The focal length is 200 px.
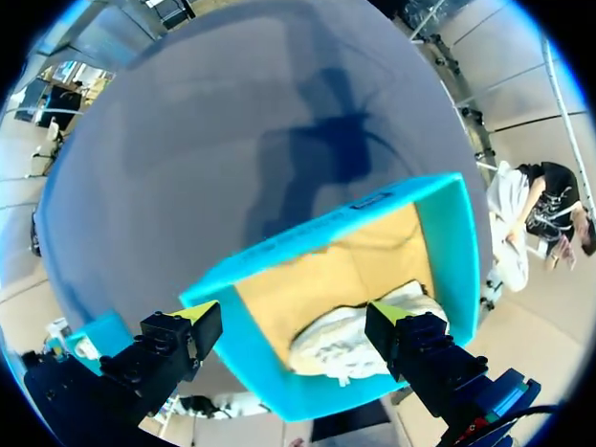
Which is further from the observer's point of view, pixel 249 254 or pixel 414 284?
pixel 414 284

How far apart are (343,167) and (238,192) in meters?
0.18

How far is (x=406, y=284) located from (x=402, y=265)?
0.04 m

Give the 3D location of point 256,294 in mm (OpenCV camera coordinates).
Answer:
(-73, 125, 339)

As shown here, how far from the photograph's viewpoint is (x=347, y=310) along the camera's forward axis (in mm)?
328

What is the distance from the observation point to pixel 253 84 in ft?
0.99

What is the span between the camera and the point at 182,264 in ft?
1.10

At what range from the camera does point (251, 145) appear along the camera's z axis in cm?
31.6

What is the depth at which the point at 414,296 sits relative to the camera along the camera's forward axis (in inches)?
11.99

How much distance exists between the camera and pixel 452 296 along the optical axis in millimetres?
273

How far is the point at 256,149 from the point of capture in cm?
31.7

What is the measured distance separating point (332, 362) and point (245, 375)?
13.8 cm

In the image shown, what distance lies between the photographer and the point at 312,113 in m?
0.31

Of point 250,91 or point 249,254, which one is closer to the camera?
point 249,254

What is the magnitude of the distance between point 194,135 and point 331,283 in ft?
1.20

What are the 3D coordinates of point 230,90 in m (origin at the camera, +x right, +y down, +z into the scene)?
(-0.125, -0.249, 0.303)

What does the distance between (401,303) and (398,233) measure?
0.411 ft

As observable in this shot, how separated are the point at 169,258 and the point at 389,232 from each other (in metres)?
0.41

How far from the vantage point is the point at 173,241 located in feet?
1.09

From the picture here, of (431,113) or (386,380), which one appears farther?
(431,113)

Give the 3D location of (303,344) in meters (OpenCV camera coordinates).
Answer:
(0.011, 0.206, 0.304)
